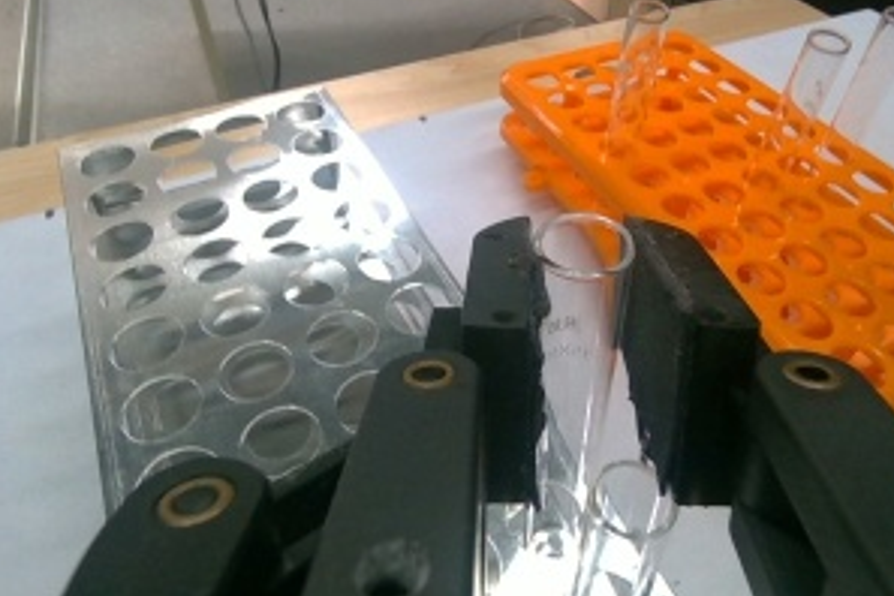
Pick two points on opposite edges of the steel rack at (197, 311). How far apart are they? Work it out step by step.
True span ≈ 10.2 cm
Opposite edges: (83, 321), (442, 260)
Span in pixels = √((442 − 83)² + (321 − 260)²) = 364 px
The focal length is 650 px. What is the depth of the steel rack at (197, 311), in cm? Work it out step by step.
Depth = focal length × true span ÷ span in pixels = 650 × 10.2 ÷ 364 = 18.2 cm
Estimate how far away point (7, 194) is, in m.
0.358
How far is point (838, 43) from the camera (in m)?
0.230
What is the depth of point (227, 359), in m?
0.171
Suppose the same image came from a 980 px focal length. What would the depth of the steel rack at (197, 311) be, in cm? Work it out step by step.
Depth = focal length × true span ÷ span in pixels = 980 × 10.2 ÷ 364 = 27.5 cm
